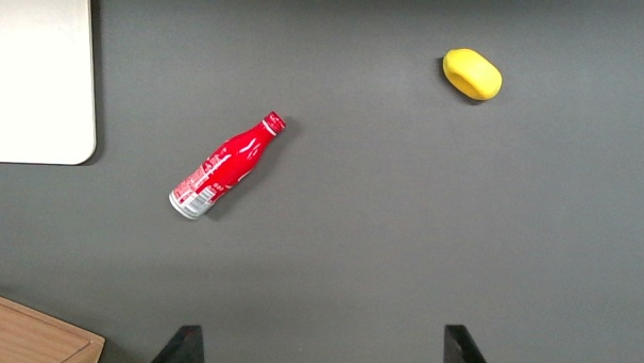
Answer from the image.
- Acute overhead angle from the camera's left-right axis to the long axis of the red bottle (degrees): 42
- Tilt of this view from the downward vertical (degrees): 6
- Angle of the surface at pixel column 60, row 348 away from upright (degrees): 10
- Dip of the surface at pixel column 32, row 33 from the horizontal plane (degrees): 0
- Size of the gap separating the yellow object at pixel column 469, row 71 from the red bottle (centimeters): 22.7
